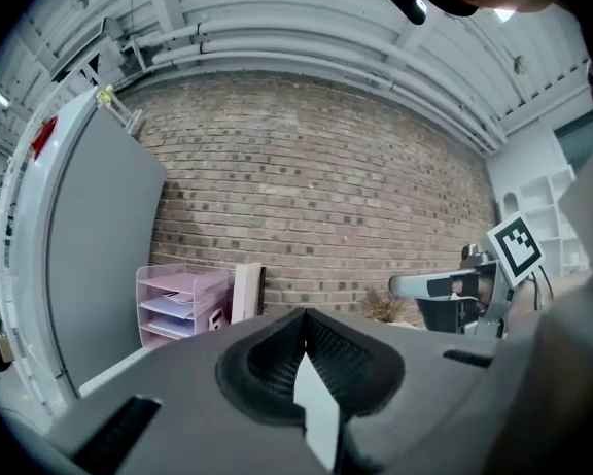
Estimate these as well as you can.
Prompt: What's the distance from my viewpoint to the point at [249, 210]?
[A] 29.3 inches
[B] 17.6 inches
Response: [A] 29.3 inches

Prompt: distance from the point at [348, 305] to the point at [382, 139]?
[A] 26.6 inches
[B] 44.0 inches
Response: [B] 44.0 inches

Prompt: Camera-to-folder at [247, 292] range?
[A] 19.3 inches
[B] 67.2 inches
[C] 44.3 inches
[D] 29.3 inches
Response: [A] 19.3 inches

Prompt: From the camera's viewpoint, is the point at [348, 305] closer in than the point at [382, 139]?
[A] Yes
[B] No
Response: [A] Yes

Prompt: How far is the point at [338, 124] from where the picture was taken?
[A] 34.1 inches
[B] 74.8 inches
[C] 164.4 inches
Response: [A] 34.1 inches

Prompt: In this image, is the point at [179, 202] over 66 inches away from the camera?
[A] Yes
[B] No
Response: [B] No

